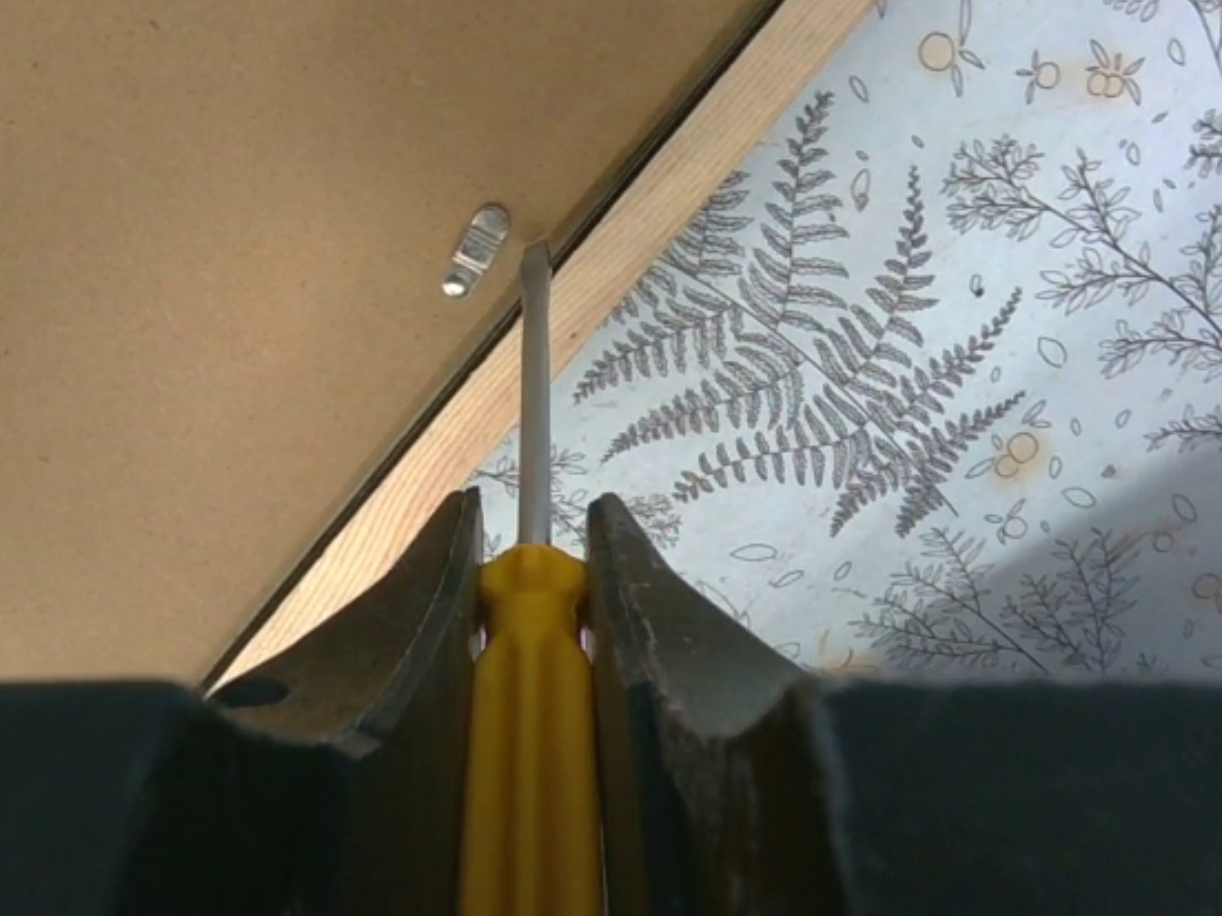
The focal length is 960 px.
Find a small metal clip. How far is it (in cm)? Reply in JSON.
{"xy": [486, 229], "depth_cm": 21.2}
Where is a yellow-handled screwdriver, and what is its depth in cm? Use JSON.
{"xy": [533, 803], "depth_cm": 9.8}
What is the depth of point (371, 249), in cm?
21.2
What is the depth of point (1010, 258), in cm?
23.4
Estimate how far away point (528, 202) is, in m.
0.211
